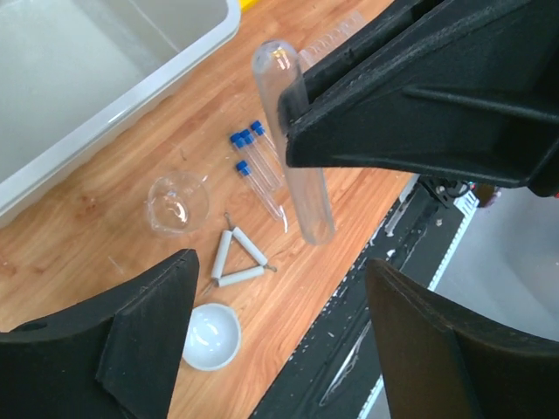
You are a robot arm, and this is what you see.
Is the white bin seen at (x=36, y=74) farther from the camera than the tube seen at (x=278, y=74)? Answer farther if so, closer if not. Answer in JSON.
Answer: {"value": "farther"}
Should the robot shift its gripper right or left to close the space between the gripper and the white bin seen at (x=36, y=74)? Answer in JSON.
Answer: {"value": "left"}
From the camera's view, compared with the tube seen at (x=278, y=74), is the white bin seen at (x=36, y=74) right or left? Answer in JSON.
Answer: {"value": "left"}
